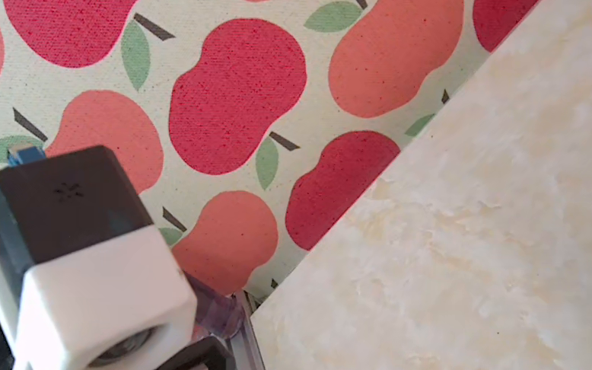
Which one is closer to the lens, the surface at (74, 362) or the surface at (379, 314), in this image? The surface at (74, 362)
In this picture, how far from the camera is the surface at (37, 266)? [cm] 9.6 centimetres
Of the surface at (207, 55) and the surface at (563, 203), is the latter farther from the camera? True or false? False
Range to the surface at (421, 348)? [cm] 47.3 centimetres
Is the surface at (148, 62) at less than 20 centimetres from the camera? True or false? False
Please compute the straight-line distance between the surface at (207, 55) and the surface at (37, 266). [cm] 51.8 centimetres
